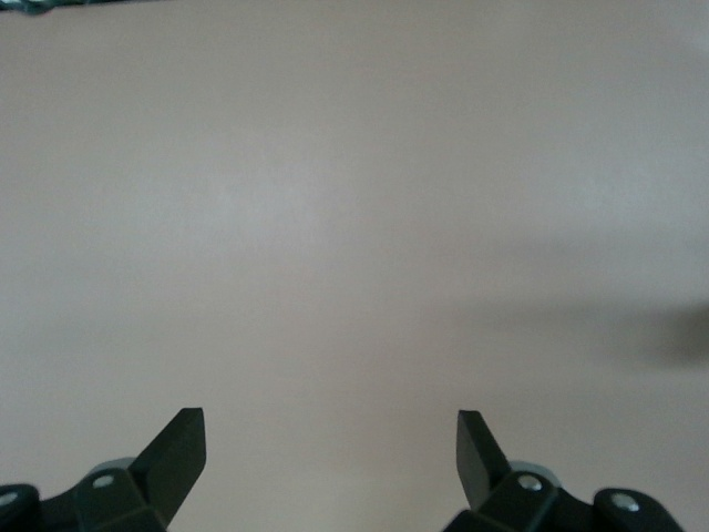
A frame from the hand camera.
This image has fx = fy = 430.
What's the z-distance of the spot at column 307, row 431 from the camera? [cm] 61.3 cm
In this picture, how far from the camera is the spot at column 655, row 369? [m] 0.557 m
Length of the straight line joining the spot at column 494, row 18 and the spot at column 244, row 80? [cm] 33.0 cm
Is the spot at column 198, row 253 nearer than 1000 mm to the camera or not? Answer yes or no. yes
